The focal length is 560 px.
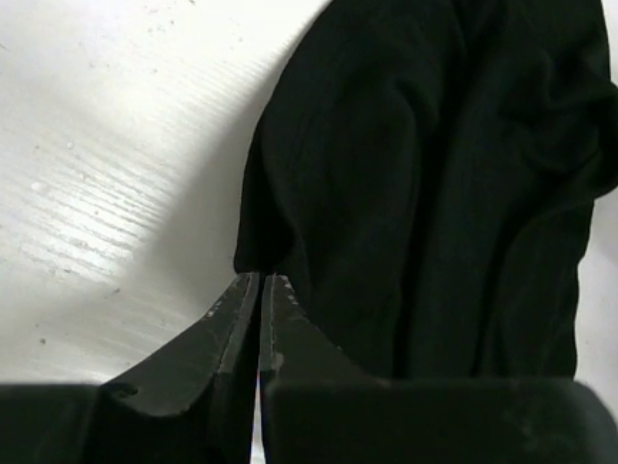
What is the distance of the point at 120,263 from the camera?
0.630 feet

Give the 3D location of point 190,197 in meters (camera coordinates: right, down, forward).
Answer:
(-0.045, -0.013, 0.208)

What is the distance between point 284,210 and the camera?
0.223 m

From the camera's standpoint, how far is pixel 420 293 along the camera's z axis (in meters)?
0.264

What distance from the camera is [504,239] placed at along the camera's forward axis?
0.996 feet

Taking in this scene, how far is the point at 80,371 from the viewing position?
0.182 metres

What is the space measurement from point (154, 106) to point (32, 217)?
6.0cm

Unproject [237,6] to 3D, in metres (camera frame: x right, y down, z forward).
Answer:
(-0.029, -0.092, 0.225)

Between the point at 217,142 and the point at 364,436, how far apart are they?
7.64 inches

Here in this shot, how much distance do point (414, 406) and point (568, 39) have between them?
369 mm

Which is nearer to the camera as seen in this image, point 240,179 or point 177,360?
point 177,360

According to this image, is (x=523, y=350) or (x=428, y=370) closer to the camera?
(x=428, y=370)

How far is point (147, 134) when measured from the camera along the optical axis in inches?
7.89

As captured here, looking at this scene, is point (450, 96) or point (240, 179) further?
point (450, 96)

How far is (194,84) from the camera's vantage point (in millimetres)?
212

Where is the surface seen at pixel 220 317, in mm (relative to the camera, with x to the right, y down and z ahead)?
(-17, 17, 107)

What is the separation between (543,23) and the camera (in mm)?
332

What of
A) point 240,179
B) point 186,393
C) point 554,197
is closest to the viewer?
point 186,393

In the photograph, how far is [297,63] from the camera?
238 millimetres

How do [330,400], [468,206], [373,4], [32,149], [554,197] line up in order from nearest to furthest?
1. [330,400]
2. [32,149]
3. [373,4]
4. [468,206]
5. [554,197]

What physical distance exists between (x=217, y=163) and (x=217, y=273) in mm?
43

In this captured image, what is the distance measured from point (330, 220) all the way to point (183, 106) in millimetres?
78

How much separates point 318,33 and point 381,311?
128 millimetres
